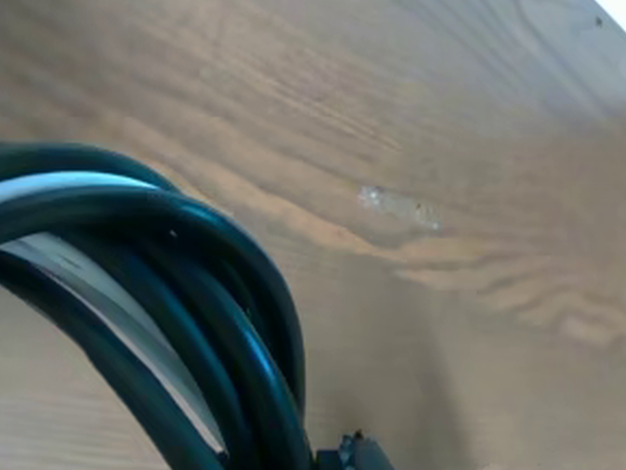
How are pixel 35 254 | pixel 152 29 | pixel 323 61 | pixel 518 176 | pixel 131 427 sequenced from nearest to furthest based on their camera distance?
pixel 35 254 < pixel 131 427 < pixel 152 29 < pixel 323 61 < pixel 518 176

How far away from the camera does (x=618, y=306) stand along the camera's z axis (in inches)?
27.64

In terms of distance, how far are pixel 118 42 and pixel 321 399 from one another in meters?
0.23

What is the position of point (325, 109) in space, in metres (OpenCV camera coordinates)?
(0.007, -0.078, 0.440)

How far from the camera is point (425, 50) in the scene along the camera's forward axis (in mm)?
516

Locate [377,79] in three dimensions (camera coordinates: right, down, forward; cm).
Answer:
(4.3, -10.5, 47.6)

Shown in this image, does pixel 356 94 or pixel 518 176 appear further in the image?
pixel 518 176

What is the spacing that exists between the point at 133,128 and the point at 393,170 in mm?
197

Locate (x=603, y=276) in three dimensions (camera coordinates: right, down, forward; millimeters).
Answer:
(276, 39, 685)

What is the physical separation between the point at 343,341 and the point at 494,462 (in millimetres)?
188

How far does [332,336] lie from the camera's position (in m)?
0.43

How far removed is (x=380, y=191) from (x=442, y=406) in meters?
0.16

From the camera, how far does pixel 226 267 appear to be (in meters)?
0.09

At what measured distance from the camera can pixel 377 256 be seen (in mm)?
461

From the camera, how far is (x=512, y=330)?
566 millimetres

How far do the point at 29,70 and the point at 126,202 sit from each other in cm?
25.6

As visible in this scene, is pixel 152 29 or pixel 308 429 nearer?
pixel 152 29

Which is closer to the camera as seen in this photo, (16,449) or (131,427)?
(16,449)

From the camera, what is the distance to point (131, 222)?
8.8cm

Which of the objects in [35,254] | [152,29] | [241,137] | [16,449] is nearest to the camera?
[35,254]

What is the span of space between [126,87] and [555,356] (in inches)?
17.15

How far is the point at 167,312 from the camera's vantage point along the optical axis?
0.285 ft

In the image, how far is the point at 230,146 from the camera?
38.5cm
